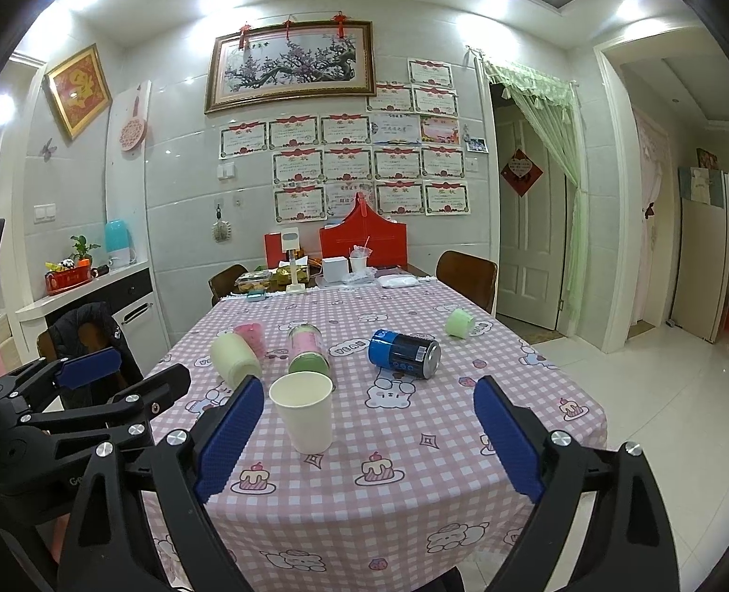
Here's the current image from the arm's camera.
**Question:** Give the depth of point 575,426 relative to the camera.
**Answer:** 0.290 meters

**Question:** Give the depth of point 496,254 relative to the camera.
**Answer:** 1.694 meters

**Question:** Give the depth of point 215,159 relative to the camera.
**Answer:** 1.315 meters

**Question:** Give the depth of point 293,236 relative to the camera.
**Answer:** 1.011 meters

**Question:** Give the depth of point 579,251 relative to the camera.
**Answer:** 1.775 meters

**Question:** Give the depth of point 208,452 relative to the camera.
**Answer:** 0.069 meters

**Question:** Range to point 491,401?
**Answer:** 0.096 meters

